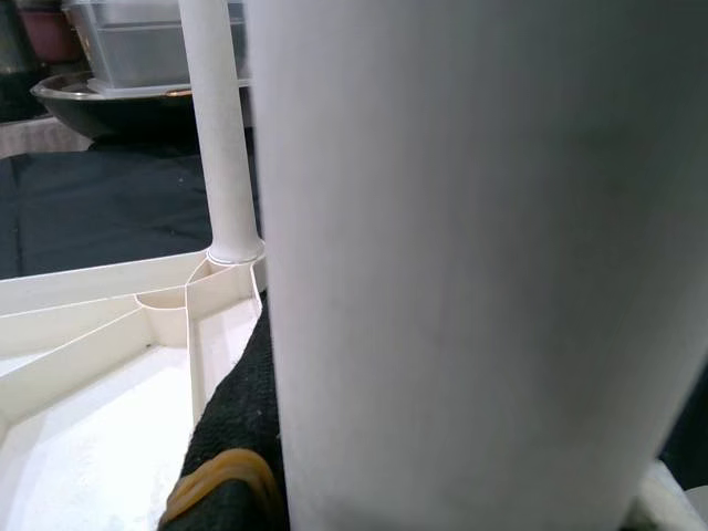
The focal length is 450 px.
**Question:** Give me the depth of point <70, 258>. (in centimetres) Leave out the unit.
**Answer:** 31.8

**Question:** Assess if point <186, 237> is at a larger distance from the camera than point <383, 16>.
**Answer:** Yes

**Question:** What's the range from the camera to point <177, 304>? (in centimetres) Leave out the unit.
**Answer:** 25.3

